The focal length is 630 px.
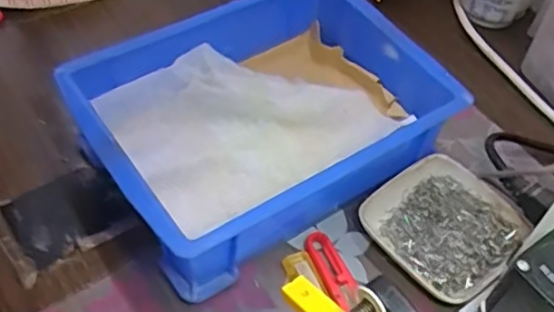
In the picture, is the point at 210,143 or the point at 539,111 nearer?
the point at 210,143

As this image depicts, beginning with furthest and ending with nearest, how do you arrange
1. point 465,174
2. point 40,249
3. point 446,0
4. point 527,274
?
1. point 446,0
2. point 465,174
3. point 40,249
4. point 527,274

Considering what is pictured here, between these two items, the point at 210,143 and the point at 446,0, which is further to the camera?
the point at 446,0

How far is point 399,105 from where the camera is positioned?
499 mm

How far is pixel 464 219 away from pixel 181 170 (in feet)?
0.67

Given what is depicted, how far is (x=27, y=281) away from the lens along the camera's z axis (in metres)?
0.42

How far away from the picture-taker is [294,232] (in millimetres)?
445

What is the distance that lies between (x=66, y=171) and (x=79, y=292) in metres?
0.10

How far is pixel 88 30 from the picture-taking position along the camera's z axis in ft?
2.04

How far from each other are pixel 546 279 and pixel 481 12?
34.5 cm

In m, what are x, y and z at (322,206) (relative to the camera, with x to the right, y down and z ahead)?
(0.032, 0.035, 0.439)

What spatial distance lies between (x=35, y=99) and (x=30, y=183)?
4.10 inches

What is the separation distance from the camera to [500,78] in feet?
1.84

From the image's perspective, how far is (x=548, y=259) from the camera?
321 millimetres

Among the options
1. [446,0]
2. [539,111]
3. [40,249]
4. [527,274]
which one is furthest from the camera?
[446,0]

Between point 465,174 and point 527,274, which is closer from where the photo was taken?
point 527,274

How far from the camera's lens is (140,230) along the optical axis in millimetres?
439

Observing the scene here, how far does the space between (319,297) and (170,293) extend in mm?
130

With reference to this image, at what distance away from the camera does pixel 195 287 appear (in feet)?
1.34

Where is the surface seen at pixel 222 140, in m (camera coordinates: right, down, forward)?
(-0.041, -0.012, 0.480)

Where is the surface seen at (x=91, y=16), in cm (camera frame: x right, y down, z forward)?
(-18.1, -13.5, 61.6)

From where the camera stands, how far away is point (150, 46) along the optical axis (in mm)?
465

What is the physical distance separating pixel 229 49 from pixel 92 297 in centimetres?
22.4
